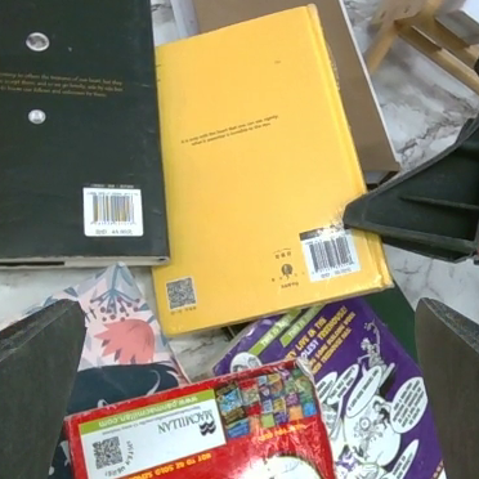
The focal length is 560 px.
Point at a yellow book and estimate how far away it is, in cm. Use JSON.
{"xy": [263, 177], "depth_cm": 36.8}
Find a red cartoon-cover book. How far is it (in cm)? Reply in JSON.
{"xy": [202, 462], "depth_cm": 27.3}
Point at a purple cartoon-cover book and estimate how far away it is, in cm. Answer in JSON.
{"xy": [335, 336], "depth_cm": 38.3}
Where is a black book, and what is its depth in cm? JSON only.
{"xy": [31, 157], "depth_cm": 34.7}
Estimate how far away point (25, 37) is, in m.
0.374
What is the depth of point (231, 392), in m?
0.290
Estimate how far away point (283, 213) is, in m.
0.360
